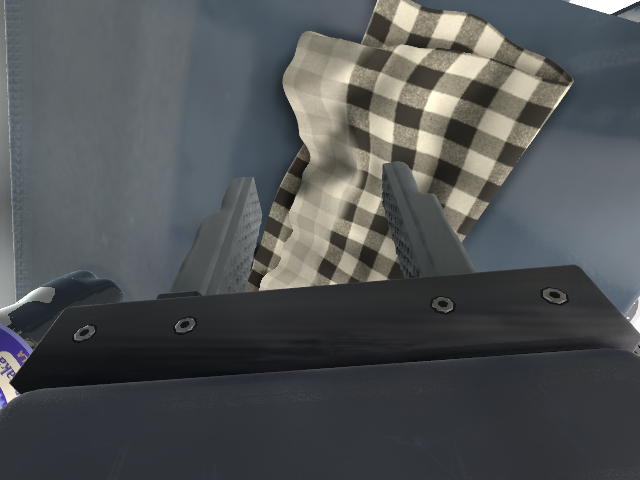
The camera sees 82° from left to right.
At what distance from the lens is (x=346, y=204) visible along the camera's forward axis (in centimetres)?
19.9

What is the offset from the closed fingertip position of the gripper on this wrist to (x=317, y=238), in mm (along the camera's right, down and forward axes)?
(-1, 21, 50)

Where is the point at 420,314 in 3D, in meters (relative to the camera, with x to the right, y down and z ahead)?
(0.019, 0.014, 0.070)

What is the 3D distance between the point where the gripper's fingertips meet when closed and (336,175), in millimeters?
33

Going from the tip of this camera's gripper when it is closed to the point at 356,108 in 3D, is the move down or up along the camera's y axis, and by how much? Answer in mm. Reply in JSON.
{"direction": "up", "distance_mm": 42}

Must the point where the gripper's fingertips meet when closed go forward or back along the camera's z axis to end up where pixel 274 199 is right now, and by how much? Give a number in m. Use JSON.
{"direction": "forward", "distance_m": 0.049}

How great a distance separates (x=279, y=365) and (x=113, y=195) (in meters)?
0.221

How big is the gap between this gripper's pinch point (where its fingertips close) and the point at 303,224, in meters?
0.048

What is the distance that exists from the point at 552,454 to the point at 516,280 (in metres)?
0.034

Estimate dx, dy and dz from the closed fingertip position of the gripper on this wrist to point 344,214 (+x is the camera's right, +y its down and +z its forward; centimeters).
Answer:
(1.3, 0.8, 3.7)

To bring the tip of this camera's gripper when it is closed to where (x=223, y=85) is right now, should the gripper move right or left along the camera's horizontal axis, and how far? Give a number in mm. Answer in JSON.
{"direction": "left", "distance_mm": 51}

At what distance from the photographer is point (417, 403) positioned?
0.055 metres

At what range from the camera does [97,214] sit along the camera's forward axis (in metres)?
0.247

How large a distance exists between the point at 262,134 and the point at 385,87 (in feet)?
0.228

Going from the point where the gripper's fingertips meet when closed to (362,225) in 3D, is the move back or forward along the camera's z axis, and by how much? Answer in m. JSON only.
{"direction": "forward", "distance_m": 0.041}

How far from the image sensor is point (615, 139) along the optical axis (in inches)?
6.53

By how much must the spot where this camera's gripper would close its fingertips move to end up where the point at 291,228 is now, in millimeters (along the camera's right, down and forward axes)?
(-17, 15, 54)

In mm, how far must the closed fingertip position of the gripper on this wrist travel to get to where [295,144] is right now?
50

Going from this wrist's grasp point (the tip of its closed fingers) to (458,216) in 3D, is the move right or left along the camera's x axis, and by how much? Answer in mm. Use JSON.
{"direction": "right", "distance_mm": 68}

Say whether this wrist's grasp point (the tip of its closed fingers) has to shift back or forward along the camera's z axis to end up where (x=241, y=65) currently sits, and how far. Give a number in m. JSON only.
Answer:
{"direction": "forward", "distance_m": 0.030}
